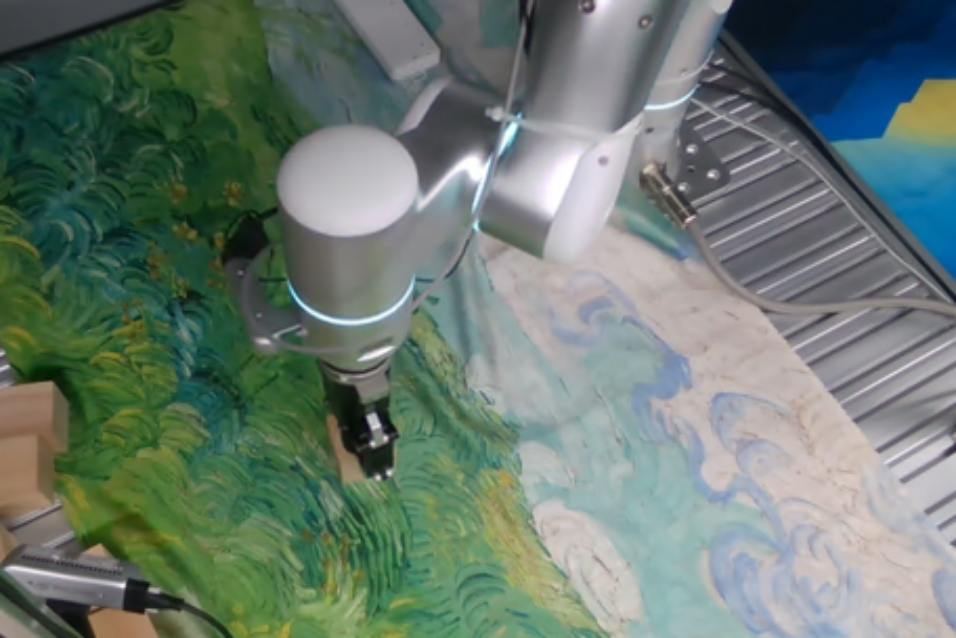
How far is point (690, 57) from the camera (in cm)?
101.9
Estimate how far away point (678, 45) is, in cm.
99.7
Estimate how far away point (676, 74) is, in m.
1.036
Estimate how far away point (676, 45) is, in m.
0.997
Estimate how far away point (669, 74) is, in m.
1.034
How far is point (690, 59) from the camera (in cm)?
102.3
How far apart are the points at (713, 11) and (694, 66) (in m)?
0.083
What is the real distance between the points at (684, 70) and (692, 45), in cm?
3.7
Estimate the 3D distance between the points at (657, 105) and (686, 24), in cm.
11.9
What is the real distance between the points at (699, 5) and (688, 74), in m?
0.105
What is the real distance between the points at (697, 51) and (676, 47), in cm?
3.0
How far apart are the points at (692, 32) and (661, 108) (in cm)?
11.2
